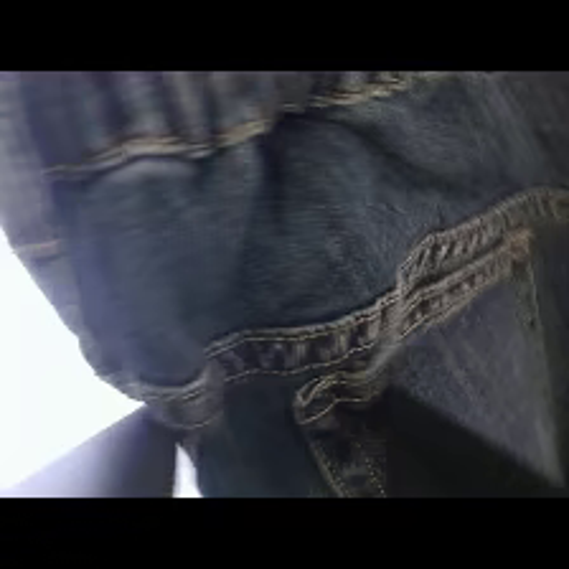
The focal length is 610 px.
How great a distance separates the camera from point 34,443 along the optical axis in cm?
15.3

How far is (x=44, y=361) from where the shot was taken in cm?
15.3

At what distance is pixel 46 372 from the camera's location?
0.153m

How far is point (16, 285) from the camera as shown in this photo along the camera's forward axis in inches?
5.79

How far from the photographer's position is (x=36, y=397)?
15.3cm

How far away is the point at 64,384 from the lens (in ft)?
0.513

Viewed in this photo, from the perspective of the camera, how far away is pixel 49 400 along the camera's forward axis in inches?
6.07

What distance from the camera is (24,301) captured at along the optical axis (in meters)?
0.149
